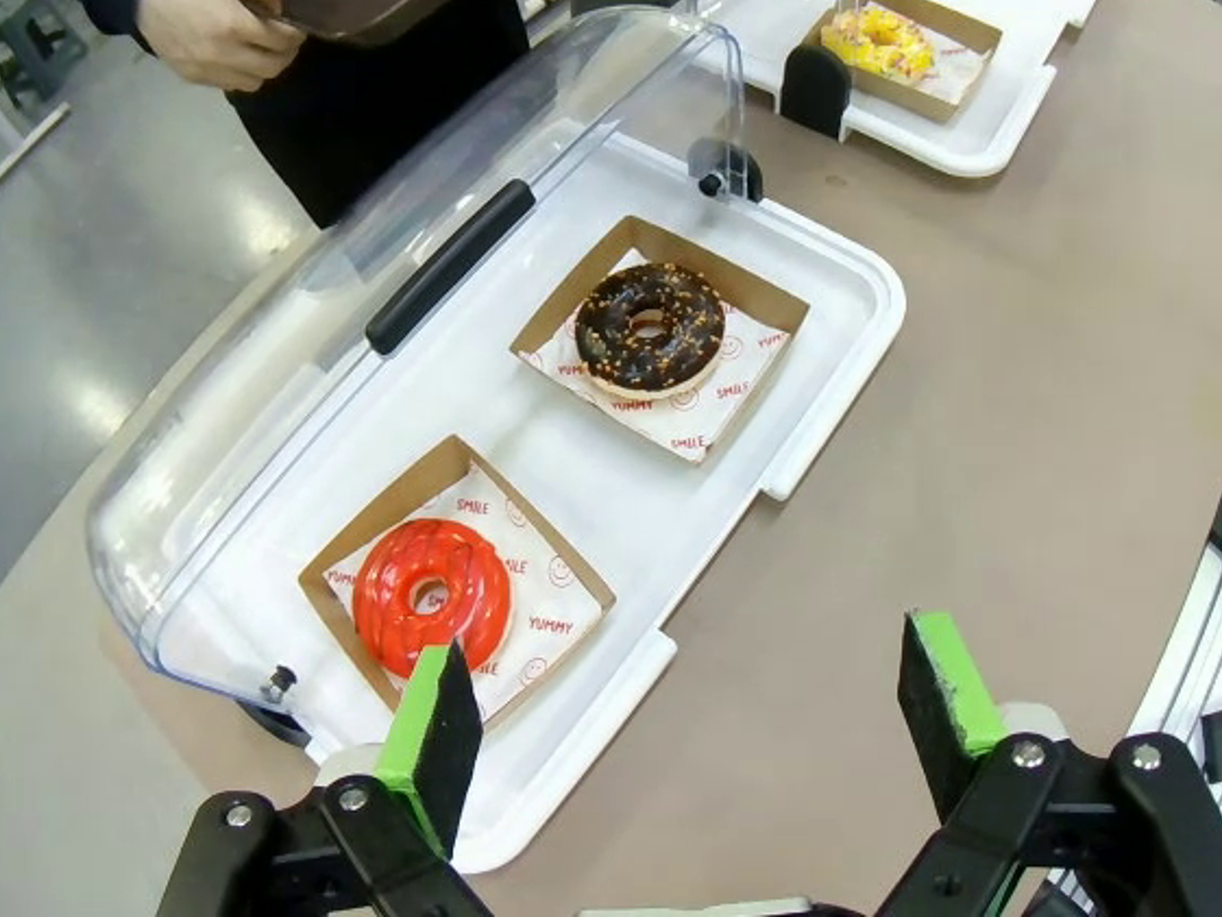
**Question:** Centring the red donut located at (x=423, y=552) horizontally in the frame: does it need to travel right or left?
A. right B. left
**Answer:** A

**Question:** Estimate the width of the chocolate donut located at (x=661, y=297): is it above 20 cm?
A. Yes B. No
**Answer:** B

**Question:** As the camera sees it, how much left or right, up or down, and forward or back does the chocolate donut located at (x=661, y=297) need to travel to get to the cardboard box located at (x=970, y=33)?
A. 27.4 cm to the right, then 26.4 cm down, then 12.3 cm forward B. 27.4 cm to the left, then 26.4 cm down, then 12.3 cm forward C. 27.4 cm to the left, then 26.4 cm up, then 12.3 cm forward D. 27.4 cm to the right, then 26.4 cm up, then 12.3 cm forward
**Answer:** D

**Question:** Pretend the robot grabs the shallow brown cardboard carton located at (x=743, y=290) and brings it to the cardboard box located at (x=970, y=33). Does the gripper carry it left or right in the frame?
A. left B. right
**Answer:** B

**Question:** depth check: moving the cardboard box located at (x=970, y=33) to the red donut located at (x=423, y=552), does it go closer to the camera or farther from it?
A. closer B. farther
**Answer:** A

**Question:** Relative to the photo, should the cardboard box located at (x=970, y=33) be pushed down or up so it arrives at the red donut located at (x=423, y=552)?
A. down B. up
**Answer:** A

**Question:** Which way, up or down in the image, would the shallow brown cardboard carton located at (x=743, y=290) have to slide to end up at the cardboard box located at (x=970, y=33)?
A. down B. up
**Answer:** B

